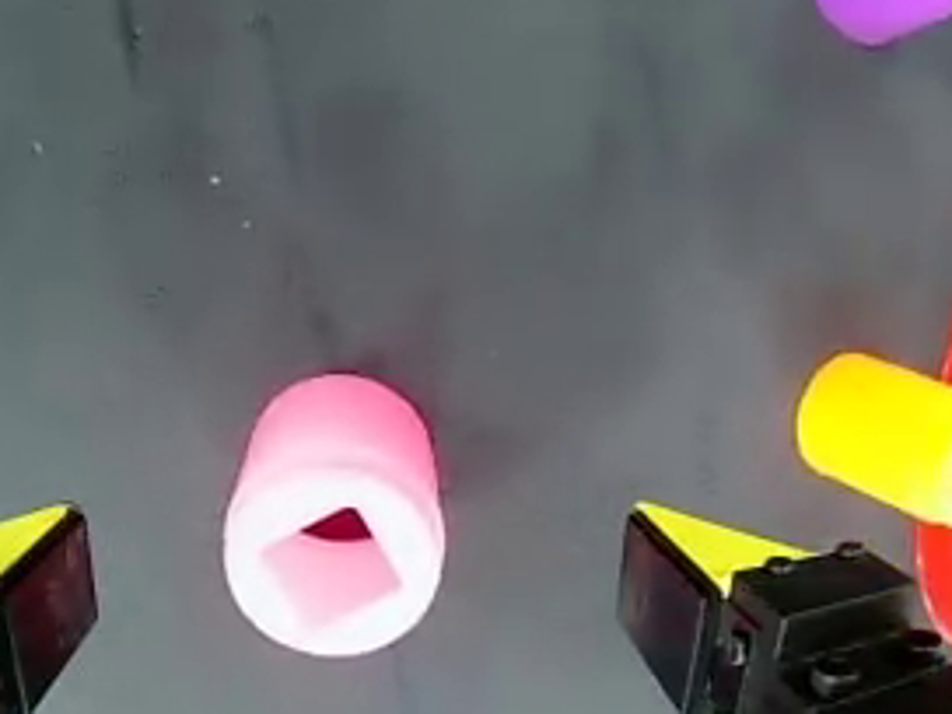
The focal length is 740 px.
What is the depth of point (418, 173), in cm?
15.6
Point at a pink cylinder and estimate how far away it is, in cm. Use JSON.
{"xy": [334, 530], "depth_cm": 10.9}
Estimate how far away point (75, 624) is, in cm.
9.1
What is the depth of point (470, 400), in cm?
15.9
